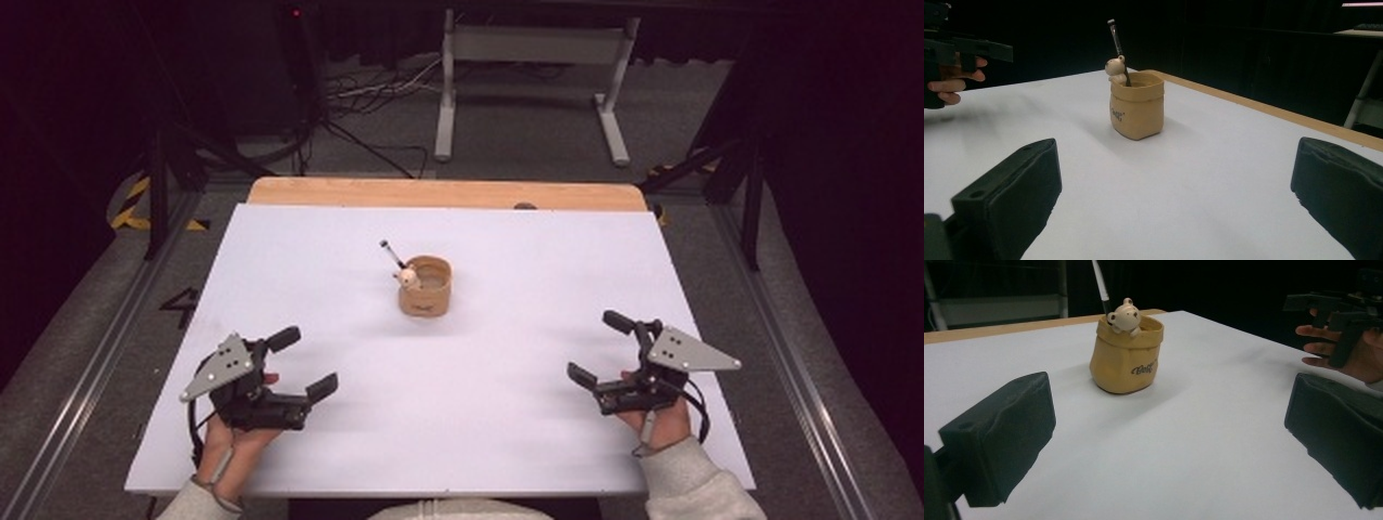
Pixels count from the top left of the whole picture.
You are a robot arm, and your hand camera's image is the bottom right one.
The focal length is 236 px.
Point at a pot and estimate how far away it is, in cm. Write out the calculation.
Pixel: (1127, 358)
Opposite edges: (1094, 348), (1158, 359)
Size in pixels = √((1158 − 1094)² + (359 − 348)²) = 65 px
Actual size ≈ 7.6 cm
Depth = focal length × actual size / size in pixels = 236 × 7.6 / 65 = 27.6 cm
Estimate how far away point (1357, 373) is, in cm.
36.5
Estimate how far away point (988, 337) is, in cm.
35.6
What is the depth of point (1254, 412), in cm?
29.6
